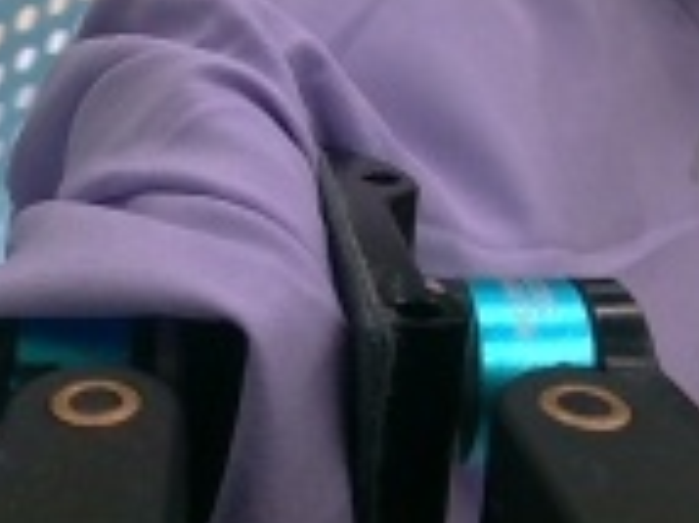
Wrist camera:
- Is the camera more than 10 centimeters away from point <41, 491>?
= no
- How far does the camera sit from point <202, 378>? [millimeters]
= 78
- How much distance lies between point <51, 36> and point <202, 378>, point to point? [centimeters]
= 29.2
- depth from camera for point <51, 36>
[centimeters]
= 34.3
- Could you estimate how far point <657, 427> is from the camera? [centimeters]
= 6.8
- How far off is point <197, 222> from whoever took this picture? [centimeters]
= 8.0
